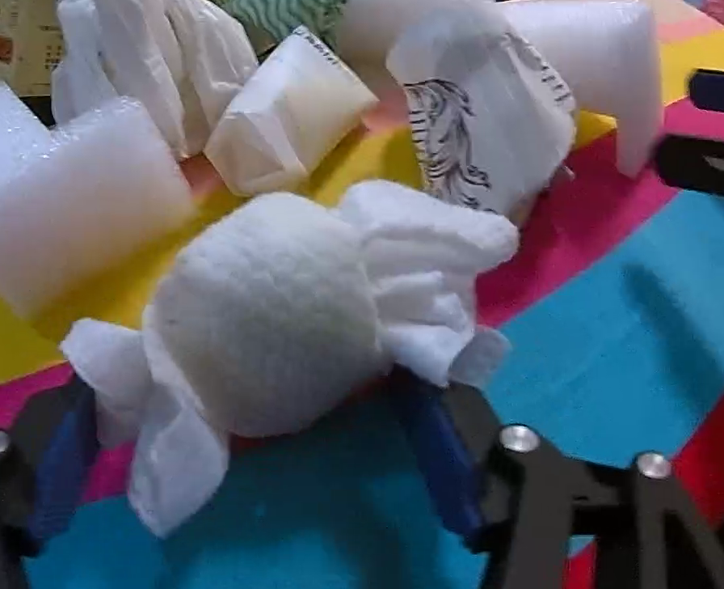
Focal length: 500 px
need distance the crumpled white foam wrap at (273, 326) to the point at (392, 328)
Approximately 25 mm.
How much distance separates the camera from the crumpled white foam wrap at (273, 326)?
Approximately 95 mm.
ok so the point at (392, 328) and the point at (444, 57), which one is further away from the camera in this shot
The point at (444, 57).
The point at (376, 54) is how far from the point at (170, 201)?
Approximately 132 mm.
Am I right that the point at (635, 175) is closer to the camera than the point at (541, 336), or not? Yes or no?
No.
